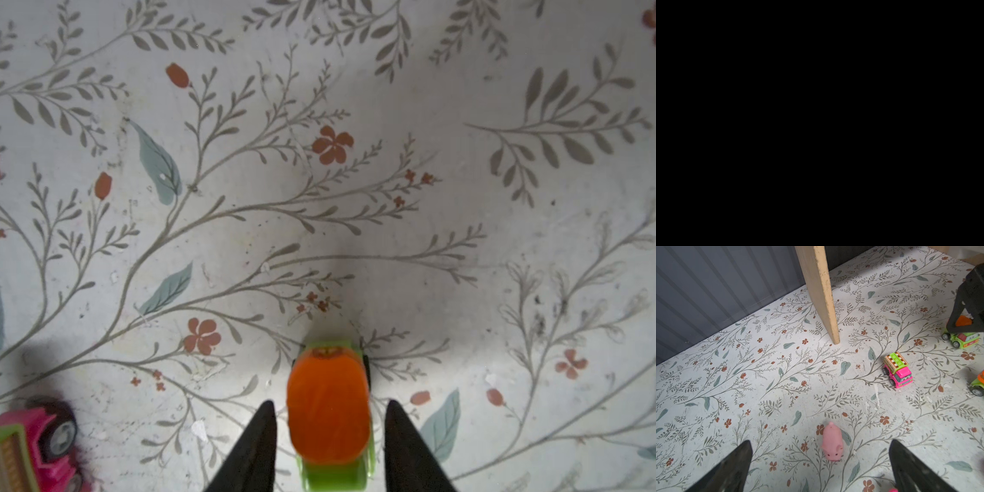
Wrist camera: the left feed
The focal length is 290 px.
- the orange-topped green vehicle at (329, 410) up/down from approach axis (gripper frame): Up by 11 mm
